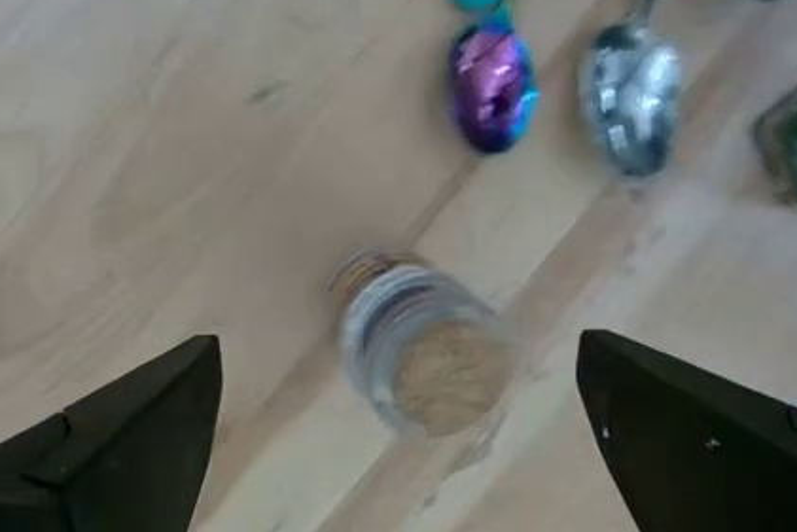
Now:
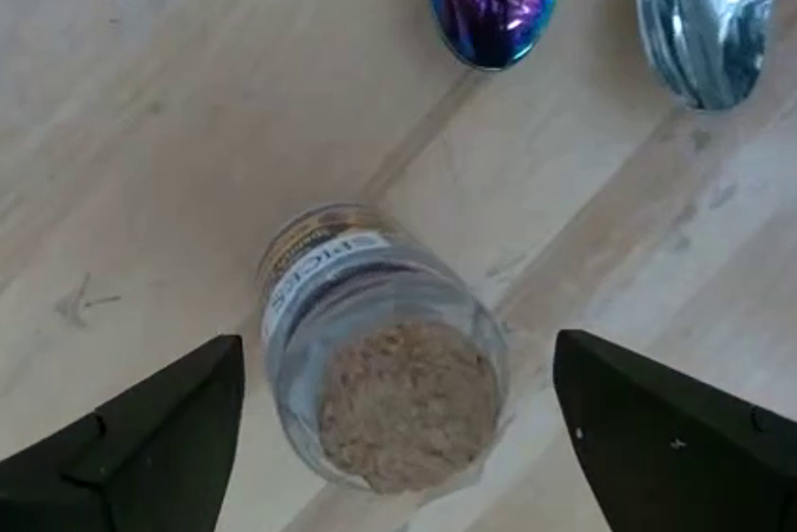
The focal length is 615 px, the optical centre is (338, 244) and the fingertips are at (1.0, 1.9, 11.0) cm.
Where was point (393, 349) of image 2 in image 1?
[440, 337]
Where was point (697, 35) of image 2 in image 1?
[626, 129]
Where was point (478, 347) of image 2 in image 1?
[492, 337]
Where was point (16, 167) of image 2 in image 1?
[165, 229]
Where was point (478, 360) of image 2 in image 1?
[492, 345]
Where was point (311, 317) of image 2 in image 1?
[381, 322]
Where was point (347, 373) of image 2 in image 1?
[413, 353]
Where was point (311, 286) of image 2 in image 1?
[379, 303]
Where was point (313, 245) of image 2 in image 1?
[375, 275]
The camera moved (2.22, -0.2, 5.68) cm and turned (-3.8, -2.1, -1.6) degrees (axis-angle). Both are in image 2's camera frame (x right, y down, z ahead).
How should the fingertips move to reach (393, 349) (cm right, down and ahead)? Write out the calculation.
Match in image 1: (440, 337)
Lens distortion: small
Corrected for the turn = (440, 337) rotated by (3.8, 2.1, 1.6) degrees = (460, 299)
Shift in x = 460 − 393 = 67 px
Pixels from centre = 460 − 338 = 122 px
Depth = (focal length × move right − pixels from centre × move ahead) / shift = (615 × 2.22 − 122 × 5.68) / 67 = (1365.3 − 692.96) / 67 = 672.34 / 67 = 10.0 cm
Right of the camera = (x − centre x) × depth / focal length = (393 − 338) × 10.0 / 615 = 0.9 cm
Down from the camera = (y − centre y) × depth / focal length = (349 − 244) × 10.0 / 615 = 1.7 cm
From the fingertips = (right, down, depth) − fingertips = (0.9, 1.7, 10.0) − (1.0, 1.9, 11.0) = (-0.1, -0.2, -1.0) cm
Between the fingers? yes
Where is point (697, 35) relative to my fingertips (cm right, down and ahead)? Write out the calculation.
Match in image 1: (626, 129)
Lens distortion: small
Corrected for the turn = (626, 129) rotated by (3.8, 2.1, 1.6) degrees = (662, 92)
Shift in y = 92 − 35 = 57 px
Pixels from centre = 92 − 244 = -152 px
Depth = (focal length × move down − pixels from centre × move ahead) / shift = (615 × (-0.2) − (-152) × 5.68) / 57 = (-123 − (-863.36)) / 57 = 740.36 / 57 = 13.0 cm
Right of the camera = (x − centre x) × depth / focal length = (697 − 338) × 13.0 / 615 = 7.6 cm
Down from the camera = (y − centre y) × depth / focal length = (35 − 244) × 13.0 / 615 = -4.4 cm
From the fingertips = (right, down, depth) − fingertips = (7.6, -4.4, 13.0) − (1.0, 1.9, 11.0) = (6.6, -6.3, 2.0) cm
Between the fingers? no
